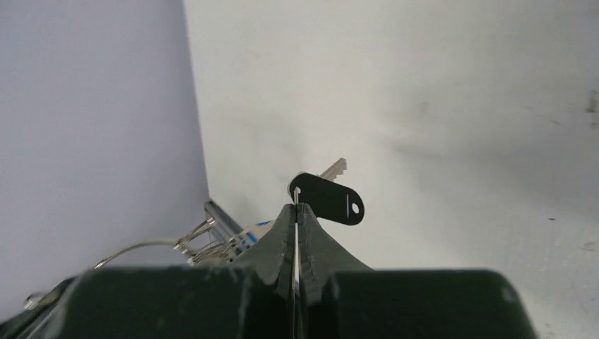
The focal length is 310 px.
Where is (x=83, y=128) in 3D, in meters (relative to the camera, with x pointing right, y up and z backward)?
(-0.392, 0.080, -0.547)

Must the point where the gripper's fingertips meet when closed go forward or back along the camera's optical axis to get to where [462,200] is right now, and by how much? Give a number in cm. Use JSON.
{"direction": "forward", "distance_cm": 3.1}

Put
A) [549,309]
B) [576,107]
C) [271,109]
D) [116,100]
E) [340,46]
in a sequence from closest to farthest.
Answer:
[576,107] → [549,309] → [340,46] → [271,109] → [116,100]

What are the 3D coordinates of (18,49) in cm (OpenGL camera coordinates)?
(-43.8, 19.2, -47.1)

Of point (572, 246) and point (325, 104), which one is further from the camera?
point (325, 104)

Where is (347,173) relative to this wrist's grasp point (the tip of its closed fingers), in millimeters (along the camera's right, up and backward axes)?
(42, 17, -113)

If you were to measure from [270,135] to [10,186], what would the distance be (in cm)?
48.6

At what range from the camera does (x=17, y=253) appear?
55.1 cm

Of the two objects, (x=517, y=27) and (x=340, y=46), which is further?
(x=340, y=46)

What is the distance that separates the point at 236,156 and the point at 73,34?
343 millimetres

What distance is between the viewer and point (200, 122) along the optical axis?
619mm

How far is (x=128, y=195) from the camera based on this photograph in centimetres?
62.6

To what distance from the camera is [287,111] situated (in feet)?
1.069

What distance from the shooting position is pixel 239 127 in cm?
44.8

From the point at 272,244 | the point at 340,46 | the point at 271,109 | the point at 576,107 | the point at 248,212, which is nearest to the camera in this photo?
the point at 272,244

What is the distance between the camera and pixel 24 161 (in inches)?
20.29

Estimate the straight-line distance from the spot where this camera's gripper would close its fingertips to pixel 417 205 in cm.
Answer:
10.1

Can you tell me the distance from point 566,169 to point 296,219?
0.407ft

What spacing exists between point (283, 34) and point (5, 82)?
477 mm

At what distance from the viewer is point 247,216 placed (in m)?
0.492

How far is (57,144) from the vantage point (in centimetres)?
53.3

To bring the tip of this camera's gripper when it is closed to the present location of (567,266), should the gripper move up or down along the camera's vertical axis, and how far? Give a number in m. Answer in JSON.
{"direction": "down", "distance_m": 0.027}

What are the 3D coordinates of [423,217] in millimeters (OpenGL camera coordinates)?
(84, -31, -206)

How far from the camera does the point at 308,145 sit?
30.5 cm

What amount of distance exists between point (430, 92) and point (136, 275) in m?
0.189

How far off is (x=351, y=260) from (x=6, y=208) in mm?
685
